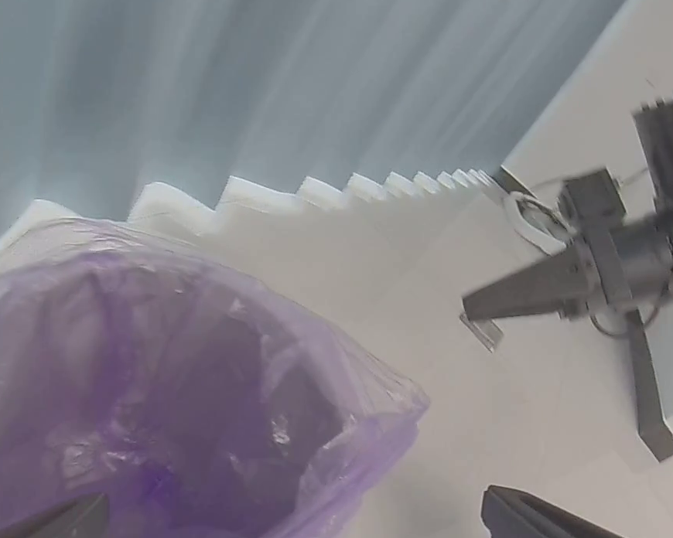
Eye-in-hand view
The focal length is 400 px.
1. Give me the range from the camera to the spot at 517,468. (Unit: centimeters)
Around 66.0 cm.
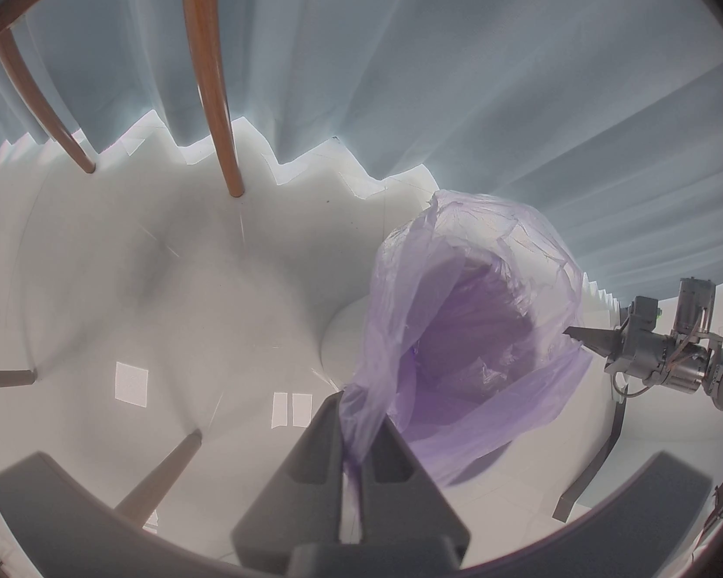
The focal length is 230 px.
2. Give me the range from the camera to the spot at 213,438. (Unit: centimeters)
Around 28.8 cm.
